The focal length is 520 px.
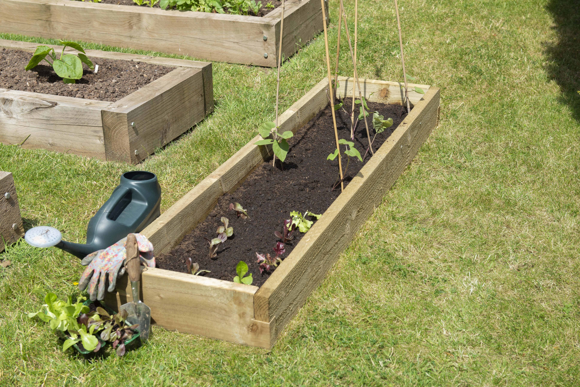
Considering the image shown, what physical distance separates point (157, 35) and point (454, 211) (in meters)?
3.70

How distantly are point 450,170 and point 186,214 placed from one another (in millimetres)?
1975

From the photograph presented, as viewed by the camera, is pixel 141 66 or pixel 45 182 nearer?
pixel 45 182

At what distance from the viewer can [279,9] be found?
5359 mm

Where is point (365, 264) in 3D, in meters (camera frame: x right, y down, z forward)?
(0.41, 0.38, 2.82)

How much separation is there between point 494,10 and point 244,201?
186 inches

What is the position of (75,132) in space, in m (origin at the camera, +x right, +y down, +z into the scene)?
(-1.49, -0.43, 3.61)

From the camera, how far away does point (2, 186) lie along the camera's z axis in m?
2.70

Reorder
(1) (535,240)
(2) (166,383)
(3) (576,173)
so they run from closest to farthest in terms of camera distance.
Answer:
(2) (166,383)
(1) (535,240)
(3) (576,173)

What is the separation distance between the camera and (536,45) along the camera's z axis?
5.61 m

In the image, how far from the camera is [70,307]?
6.81ft

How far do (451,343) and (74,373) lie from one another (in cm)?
161

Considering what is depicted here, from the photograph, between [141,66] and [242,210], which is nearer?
[242,210]

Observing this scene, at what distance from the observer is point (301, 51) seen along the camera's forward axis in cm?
553

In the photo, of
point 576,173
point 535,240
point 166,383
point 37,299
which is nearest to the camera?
point 166,383

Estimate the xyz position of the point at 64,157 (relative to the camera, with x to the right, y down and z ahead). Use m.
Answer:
(-1.58, -0.25, 3.64)

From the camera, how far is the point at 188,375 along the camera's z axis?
2.14m

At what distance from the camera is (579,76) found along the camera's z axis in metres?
5.09

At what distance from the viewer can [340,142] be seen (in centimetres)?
313

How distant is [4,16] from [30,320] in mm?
4801

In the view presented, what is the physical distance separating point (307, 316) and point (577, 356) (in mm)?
1181

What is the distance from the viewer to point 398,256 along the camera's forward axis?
9.46 feet

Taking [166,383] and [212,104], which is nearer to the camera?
[166,383]
